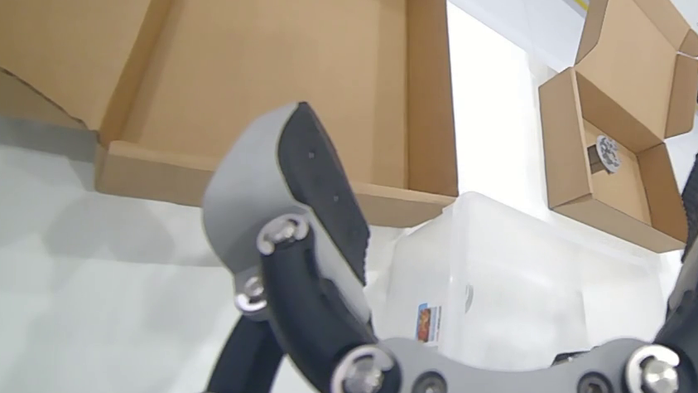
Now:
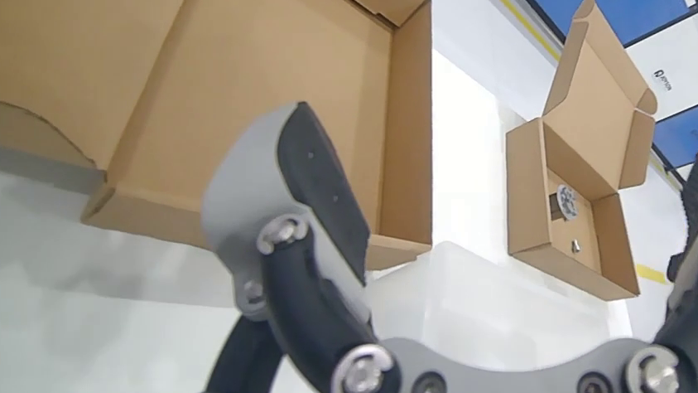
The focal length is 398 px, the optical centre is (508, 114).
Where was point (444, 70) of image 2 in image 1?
[466, 27]
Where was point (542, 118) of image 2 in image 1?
[575, 68]
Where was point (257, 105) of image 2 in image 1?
[268, 69]
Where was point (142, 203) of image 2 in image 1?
[140, 161]
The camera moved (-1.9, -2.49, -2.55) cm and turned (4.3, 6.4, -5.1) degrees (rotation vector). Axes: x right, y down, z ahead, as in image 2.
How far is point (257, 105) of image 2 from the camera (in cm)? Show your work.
In image 1: (268, 69)
Lens distortion: too large to triangulate
Depth by eye ≈ 32.4 cm
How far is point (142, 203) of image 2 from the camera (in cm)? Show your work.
In image 1: (140, 161)
Lens distortion: too large to triangulate
Depth by eye ≈ 18.6 cm
